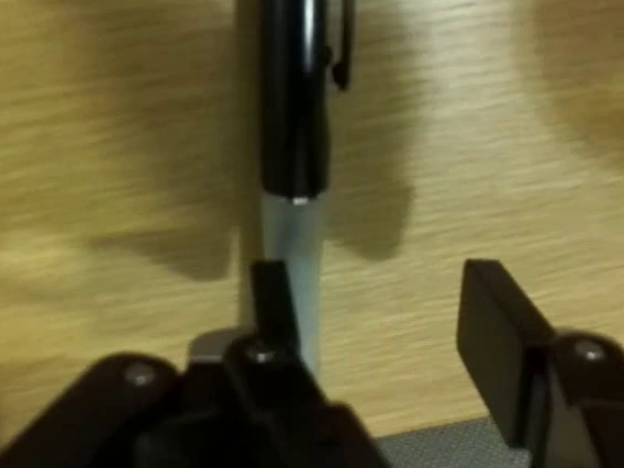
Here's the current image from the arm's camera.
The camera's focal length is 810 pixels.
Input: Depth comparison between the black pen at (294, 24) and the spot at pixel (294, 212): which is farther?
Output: the spot at pixel (294, 212)
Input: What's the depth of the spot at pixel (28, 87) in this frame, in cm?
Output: 14.9 centimeters
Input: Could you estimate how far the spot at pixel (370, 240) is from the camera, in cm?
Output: 19.3 centimeters
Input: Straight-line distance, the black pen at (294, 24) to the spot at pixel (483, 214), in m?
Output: 0.076 meters
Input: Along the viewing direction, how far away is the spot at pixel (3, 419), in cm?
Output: 19.4 centimeters
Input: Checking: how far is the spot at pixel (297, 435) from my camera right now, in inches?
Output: 3.9 inches
